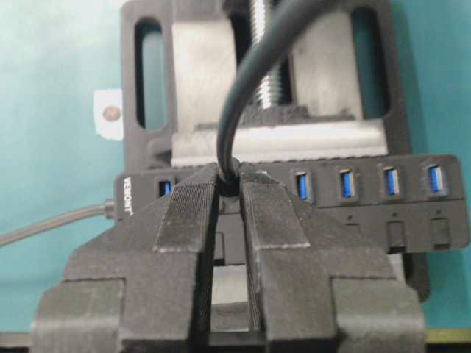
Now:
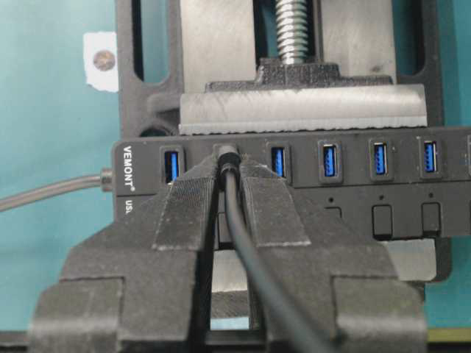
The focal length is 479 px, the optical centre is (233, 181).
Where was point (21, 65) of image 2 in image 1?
[41, 120]
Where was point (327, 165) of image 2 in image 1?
[300, 190]
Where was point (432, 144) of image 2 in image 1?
[392, 170]
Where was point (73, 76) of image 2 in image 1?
[85, 128]
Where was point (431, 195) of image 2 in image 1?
[395, 215]
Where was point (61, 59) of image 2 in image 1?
[75, 114]
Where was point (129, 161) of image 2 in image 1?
[128, 190]
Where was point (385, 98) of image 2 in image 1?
[349, 132]
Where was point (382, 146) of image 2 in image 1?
[347, 173]
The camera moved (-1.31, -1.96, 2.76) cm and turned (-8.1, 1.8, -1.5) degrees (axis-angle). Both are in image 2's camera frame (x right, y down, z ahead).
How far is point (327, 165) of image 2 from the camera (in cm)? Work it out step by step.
Match in image 1: (300, 190)
Lens distortion: small
Corrected for the turn = (300, 190) rotated by (8.1, -1.8, 1.5) degrees = (286, 124)
Shift in x = 286 − 327 = -41 px
Pixels from centre = 286 − 233 = 53 px
Depth = (focal length × move right − pixels from centre × move ahead) ÷ shift = (479 × (-1.31) − 53 × 2.76) ÷ (-41) = (-627.49 − 146.28) ÷ (-41) = -773.77 ÷ (-41) = 18.9 cm
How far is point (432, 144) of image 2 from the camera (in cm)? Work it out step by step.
Match in image 1: (392, 170)
Lens distortion: small
Corrected for the turn = (392, 170) rotated by (8.1, -1.8, 1.5) degrees = (378, 106)
Shift in x = 378 − 432 = -54 px
Pixels from centre = 378 − 233 = 145 px
Depth = (focal length × move right − pixels from centre × move ahead) ÷ shift = (479 × (-1.31) − 145 × 2.76) ÷ (-54) = (-627.49 − 400.2) ÷ (-54) = -1027.69 ÷ (-54) = 19.0 cm
